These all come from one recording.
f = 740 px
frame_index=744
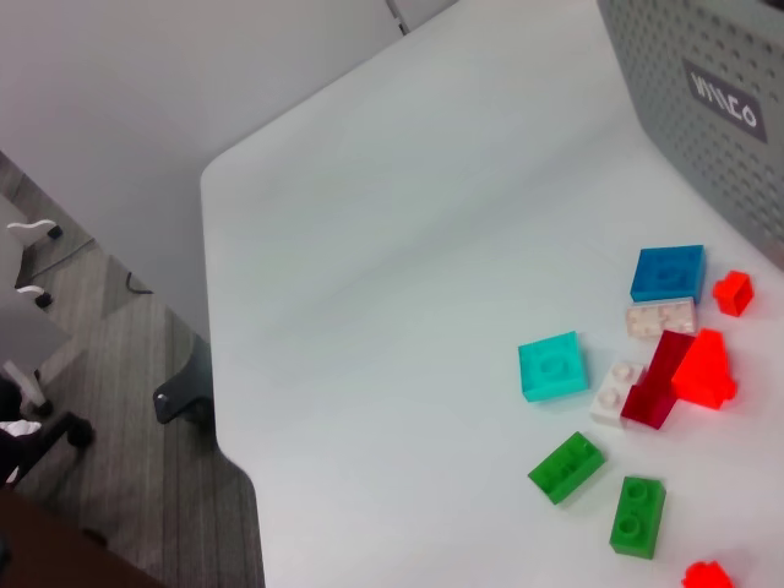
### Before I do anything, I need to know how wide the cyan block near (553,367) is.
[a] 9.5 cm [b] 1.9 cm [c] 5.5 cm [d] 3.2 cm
d

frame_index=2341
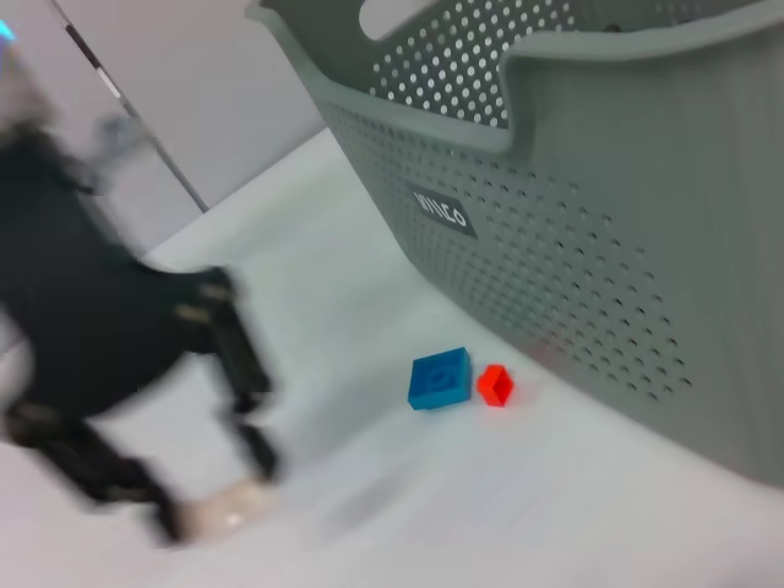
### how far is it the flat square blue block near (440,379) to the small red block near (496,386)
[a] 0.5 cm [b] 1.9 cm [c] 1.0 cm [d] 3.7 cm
d

